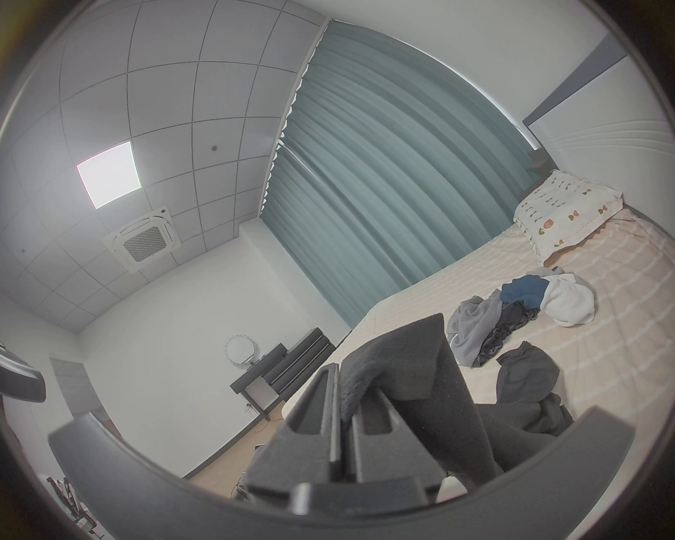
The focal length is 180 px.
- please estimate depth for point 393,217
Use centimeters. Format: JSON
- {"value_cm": 175.5}
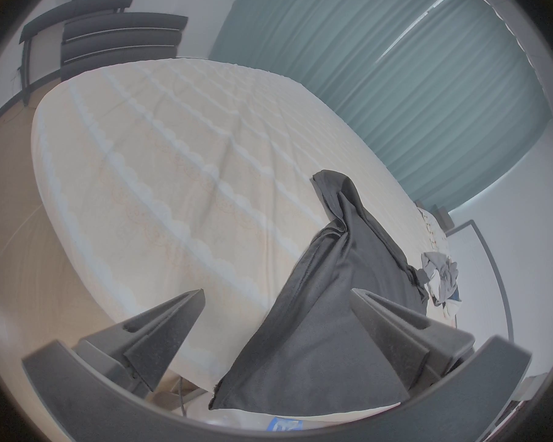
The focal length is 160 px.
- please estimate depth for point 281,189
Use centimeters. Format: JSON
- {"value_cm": 23.6}
